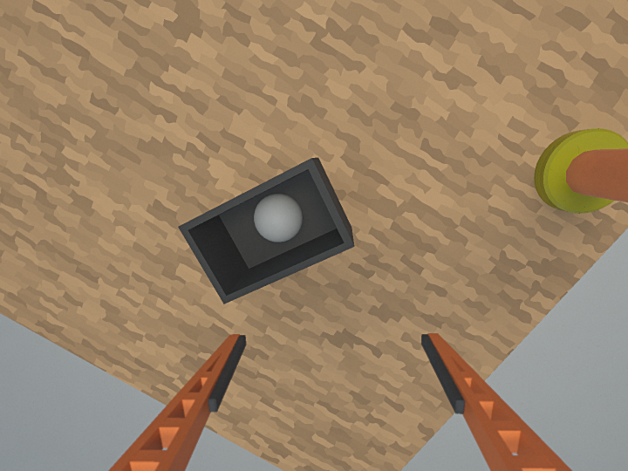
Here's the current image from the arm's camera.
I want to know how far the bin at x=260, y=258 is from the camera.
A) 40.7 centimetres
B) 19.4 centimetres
A
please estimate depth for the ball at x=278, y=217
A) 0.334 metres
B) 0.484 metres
A
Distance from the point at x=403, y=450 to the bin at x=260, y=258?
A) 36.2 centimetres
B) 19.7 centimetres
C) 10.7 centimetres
A
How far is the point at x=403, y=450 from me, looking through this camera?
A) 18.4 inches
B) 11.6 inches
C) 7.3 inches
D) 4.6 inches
A
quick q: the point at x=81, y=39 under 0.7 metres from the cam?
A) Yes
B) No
A
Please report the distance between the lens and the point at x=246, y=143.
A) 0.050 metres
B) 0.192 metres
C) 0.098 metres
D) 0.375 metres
D
